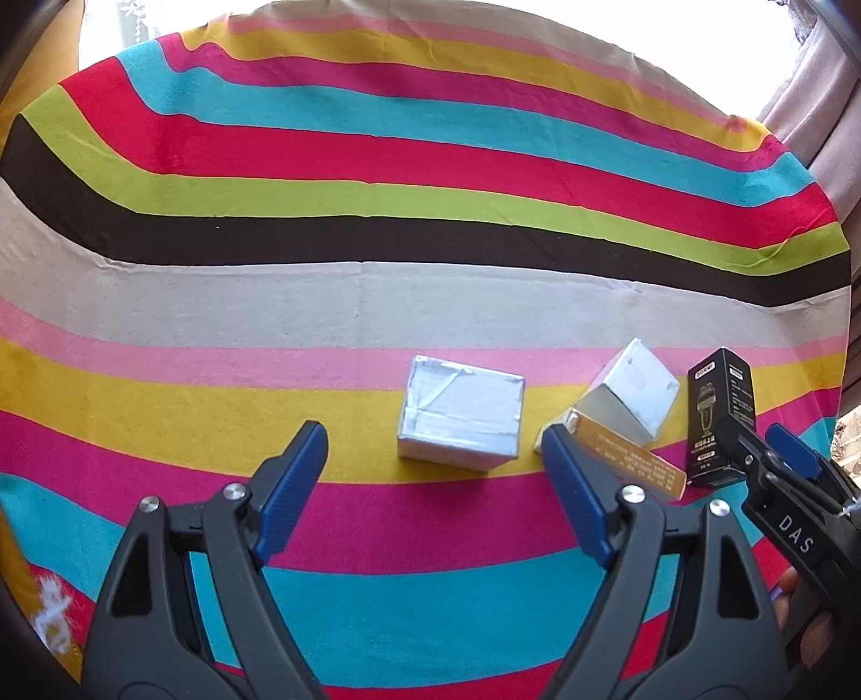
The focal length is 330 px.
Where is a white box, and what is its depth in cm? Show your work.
Pixel: (461, 412)
Opposite edges: (404, 405), (520, 425)
Size in pixels = √((520 − 404)² + (425 − 405)²) = 118 px
Physical size ≈ 4.2 cm
Distance = focal length × physical size / size in pixels = 330 × 4.2 / 118 = 11.7 cm
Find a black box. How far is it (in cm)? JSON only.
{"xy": [719, 382], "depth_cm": 14.7}
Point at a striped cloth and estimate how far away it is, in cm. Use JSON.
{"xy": [243, 215], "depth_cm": 19.8}
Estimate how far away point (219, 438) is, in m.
0.130
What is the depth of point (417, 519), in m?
0.127
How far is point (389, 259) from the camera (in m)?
0.198
